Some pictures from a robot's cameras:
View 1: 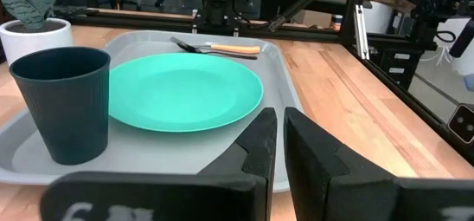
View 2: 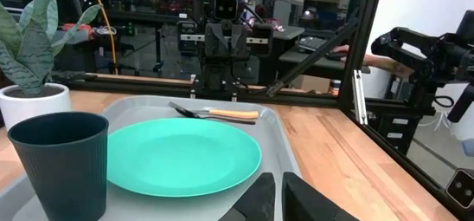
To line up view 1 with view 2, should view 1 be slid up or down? down
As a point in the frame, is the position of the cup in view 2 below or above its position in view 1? below
